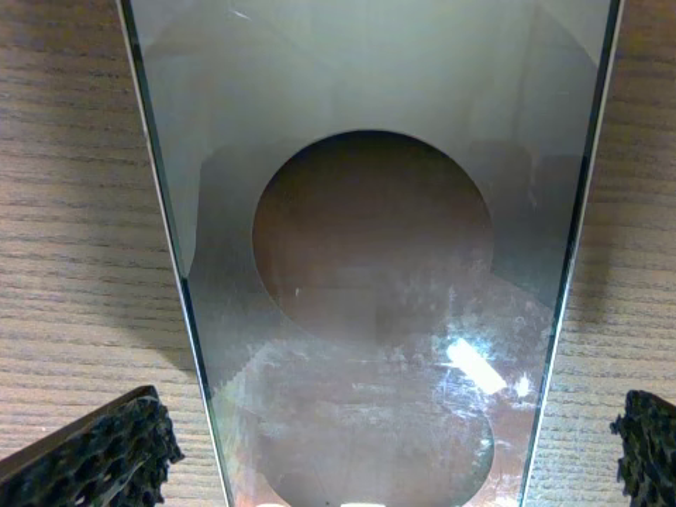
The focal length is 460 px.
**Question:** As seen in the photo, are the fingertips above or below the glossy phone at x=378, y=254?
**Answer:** In the photo, the fingertips are below the glossy phone at x=378, y=254.

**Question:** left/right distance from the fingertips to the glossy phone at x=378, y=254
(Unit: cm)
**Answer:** Probably 0.5 centimetres to the left.

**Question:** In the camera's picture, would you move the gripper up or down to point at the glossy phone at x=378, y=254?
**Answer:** It's up.

